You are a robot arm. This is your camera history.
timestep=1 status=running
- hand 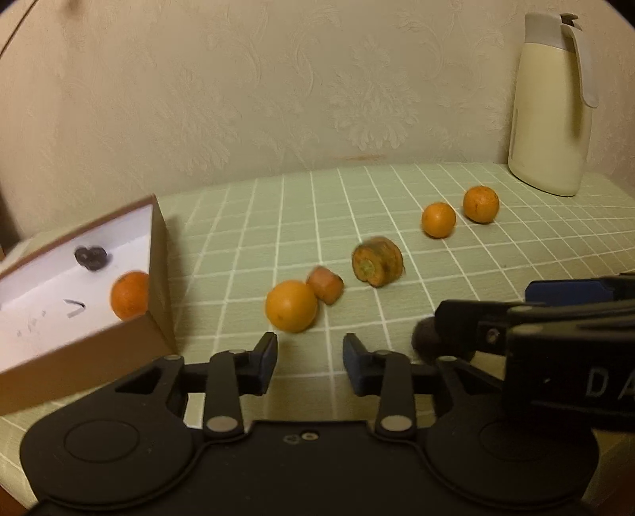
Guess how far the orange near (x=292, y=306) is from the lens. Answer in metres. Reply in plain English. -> I'd estimate 0.17 meters.
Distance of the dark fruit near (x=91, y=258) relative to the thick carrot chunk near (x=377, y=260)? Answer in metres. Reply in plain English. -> roughly 0.29 meters
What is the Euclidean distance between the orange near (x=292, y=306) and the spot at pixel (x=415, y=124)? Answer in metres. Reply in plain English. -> Approximately 0.35 meters.
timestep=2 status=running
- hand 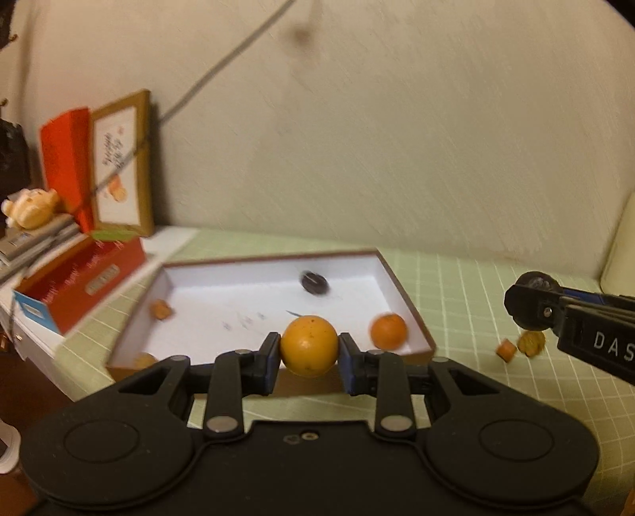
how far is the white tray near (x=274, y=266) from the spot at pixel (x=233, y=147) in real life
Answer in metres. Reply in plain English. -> Close to 0.28 meters.
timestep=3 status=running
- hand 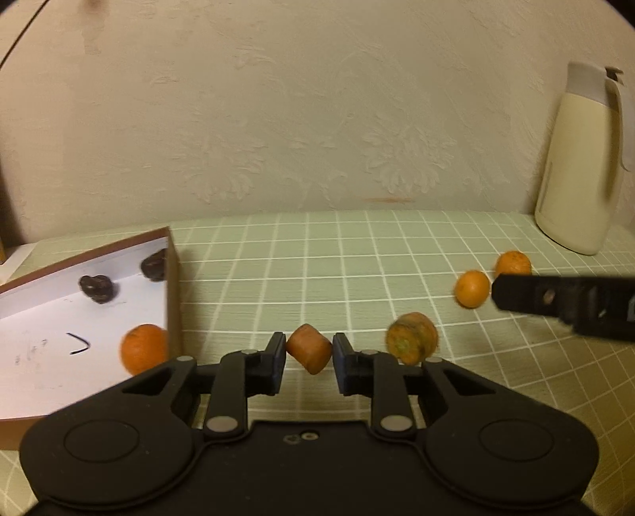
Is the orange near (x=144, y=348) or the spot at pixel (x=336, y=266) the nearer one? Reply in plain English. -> That would be the orange near (x=144, y=348).
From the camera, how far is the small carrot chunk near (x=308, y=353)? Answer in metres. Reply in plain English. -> Close to 0.13 meters.
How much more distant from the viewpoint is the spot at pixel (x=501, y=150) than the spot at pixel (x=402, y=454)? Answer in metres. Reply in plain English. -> My estimate is 0.29 meters.
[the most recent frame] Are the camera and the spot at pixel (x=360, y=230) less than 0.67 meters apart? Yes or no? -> Yes
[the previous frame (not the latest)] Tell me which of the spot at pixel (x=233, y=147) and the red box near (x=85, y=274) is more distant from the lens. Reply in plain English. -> The spot at pixel (x=233, y=147) is more distant.
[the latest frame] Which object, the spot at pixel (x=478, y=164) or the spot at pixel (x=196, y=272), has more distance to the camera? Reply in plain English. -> I think the spot at pixel (x=478, y=164).
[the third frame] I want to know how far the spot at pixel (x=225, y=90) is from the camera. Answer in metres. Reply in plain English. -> It's 0.31 meters away.
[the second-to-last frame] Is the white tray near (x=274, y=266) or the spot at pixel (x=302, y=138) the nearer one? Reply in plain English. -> Looks like the white tray near (x=274, y=266).
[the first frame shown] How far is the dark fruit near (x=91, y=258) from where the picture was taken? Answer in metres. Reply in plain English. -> Somewhere near 0.25 meters.
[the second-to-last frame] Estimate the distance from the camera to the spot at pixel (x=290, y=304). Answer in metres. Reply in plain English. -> Depth: 0.38 meters.
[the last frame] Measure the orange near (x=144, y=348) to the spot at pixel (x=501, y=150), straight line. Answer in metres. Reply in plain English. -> They're about 0.48 meters apart.
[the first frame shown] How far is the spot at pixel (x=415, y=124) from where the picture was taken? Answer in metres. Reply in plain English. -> About 0.37 meters.
